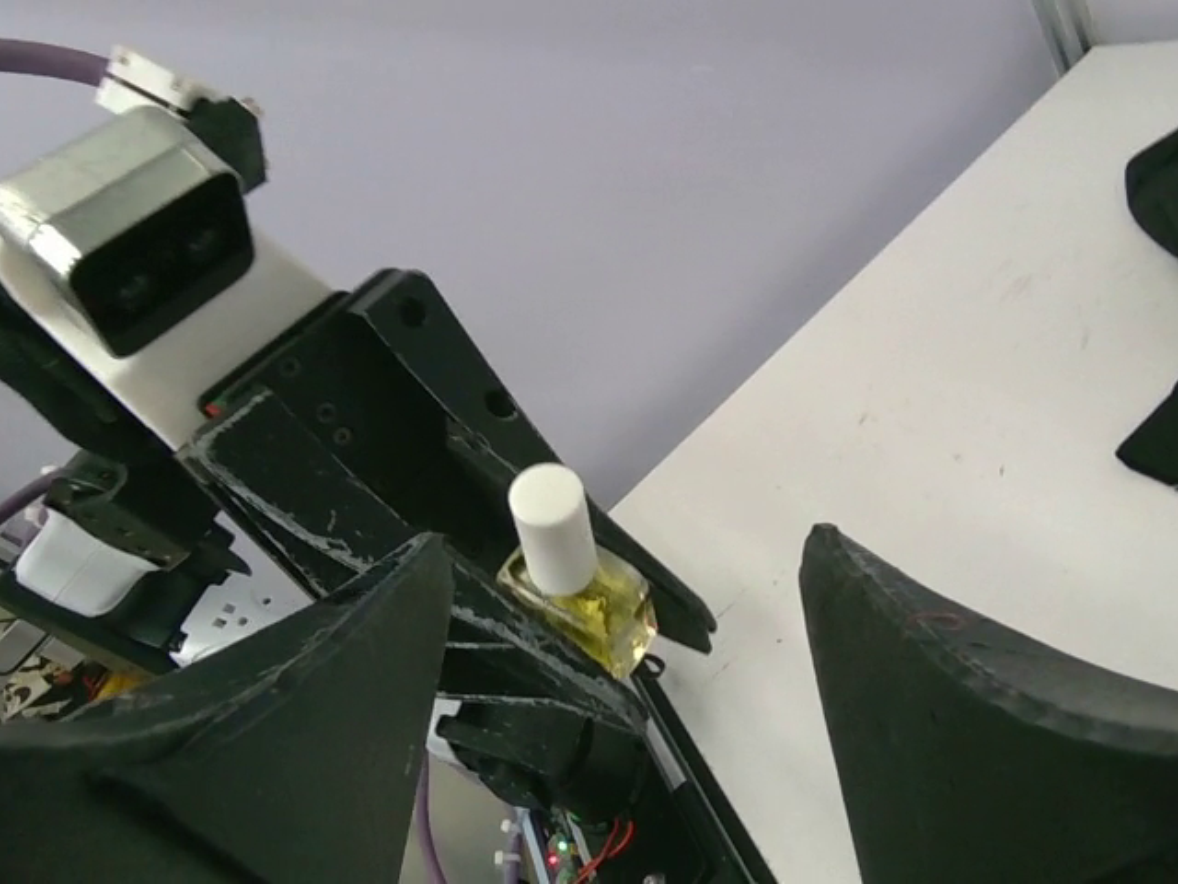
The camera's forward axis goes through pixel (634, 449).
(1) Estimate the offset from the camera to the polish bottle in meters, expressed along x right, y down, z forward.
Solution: -0.012, 0.032, 0.182
